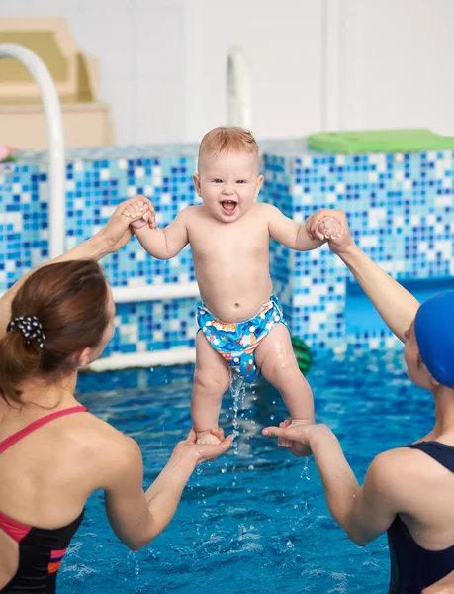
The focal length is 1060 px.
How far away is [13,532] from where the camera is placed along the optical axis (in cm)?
284

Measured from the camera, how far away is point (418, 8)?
35.4ft

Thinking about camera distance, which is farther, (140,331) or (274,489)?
(140,331)

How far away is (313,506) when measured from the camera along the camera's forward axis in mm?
4938

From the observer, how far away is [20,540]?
284cm

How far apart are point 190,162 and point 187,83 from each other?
149 inches

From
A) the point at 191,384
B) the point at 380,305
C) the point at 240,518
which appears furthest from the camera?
the point at 191,384

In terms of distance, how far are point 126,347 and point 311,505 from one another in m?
2.35

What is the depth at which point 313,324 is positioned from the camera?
23.2ft

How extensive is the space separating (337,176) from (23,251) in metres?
2.08

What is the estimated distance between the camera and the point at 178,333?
7.01m

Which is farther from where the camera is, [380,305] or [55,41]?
[55,41]

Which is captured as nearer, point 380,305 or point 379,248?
point 380,305

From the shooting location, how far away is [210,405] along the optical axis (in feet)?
12.9

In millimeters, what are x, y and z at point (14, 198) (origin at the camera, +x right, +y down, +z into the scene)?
(-1303, -603, 6523)

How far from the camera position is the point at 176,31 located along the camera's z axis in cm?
1034

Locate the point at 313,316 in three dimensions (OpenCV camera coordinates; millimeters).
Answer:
(569, 128, 7043)

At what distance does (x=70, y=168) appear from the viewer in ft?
21.7

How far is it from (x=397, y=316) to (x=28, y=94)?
697 centimetres

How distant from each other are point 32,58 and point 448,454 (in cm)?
406

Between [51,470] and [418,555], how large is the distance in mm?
1002

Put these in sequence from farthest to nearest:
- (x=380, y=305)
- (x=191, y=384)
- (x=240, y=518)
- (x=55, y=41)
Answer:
(x=55, y=41) → (x=191, y=384) → (x=240, y=518) → (x=380, y=305)

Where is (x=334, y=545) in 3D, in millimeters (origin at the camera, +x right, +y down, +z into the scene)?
(462, 1065, 4559)
